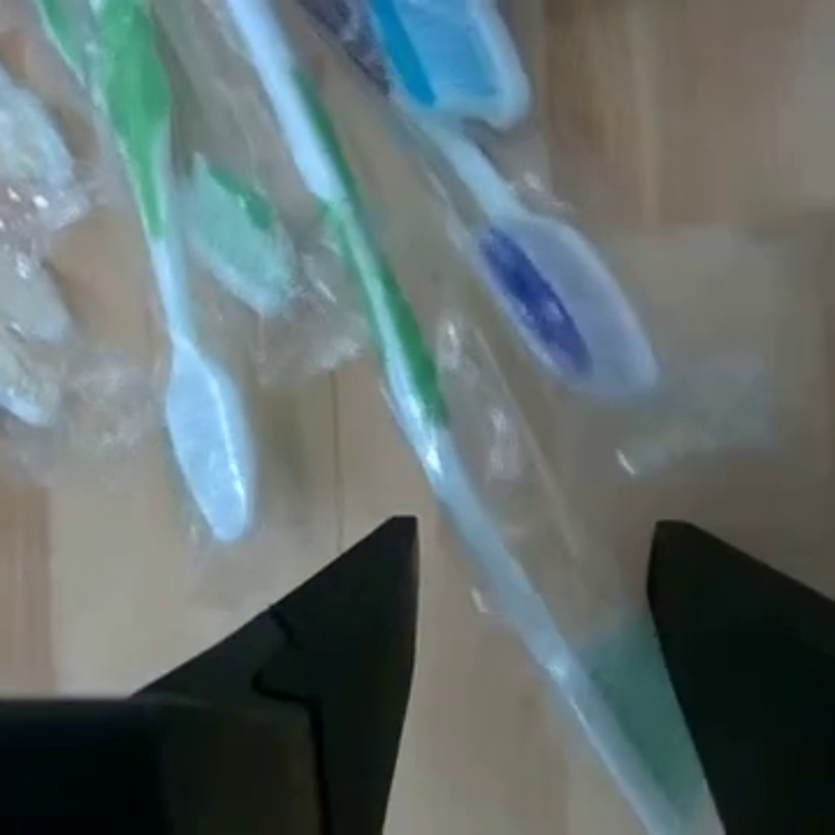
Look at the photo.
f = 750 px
How far left/right must the TCP travel to sit in line with the toothbrush at [212, 437]?

58 mm left

Forward gap along the approach axis between gripper tips and the toothbrush at [212, 437]?

34 mm

